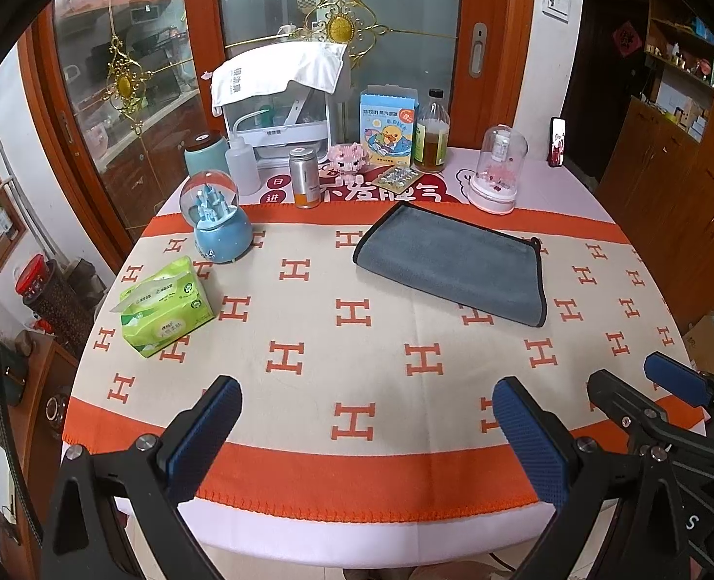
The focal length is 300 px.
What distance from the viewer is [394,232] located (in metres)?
0.490

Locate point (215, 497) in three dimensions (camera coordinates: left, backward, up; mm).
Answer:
(160, -250, -232)

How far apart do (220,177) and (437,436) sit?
0.463m

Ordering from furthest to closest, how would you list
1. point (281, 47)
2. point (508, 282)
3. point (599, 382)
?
point (281, 47), point (508, 282), point (599, 382)

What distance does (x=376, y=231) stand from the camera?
18.76 inches

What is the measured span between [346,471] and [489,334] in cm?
25.5

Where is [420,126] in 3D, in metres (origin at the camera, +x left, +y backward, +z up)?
(-0.135, -0.573, 0.356)

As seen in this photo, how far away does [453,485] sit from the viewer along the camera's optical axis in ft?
0.857

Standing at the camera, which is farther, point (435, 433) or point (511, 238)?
point (511, 238)

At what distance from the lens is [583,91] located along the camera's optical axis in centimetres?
184.7

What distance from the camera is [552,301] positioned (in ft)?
1.349

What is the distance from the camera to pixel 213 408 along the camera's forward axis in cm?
8.8

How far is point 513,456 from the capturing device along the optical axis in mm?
273

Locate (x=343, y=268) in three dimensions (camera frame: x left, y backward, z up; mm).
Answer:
(21, -459, 33)

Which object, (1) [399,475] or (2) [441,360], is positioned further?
(2) [441,360]

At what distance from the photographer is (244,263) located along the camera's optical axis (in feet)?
1.551

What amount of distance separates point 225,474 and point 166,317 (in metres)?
0.214

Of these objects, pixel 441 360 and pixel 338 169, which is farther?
pixel 338 169

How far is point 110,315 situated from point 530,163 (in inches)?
43.08

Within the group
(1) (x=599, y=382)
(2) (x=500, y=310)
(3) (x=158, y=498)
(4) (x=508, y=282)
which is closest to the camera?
(3) (x=158, y=498)

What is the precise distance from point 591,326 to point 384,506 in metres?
0.409

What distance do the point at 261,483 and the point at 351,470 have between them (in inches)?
3.96

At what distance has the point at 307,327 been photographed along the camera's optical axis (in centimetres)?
39.5
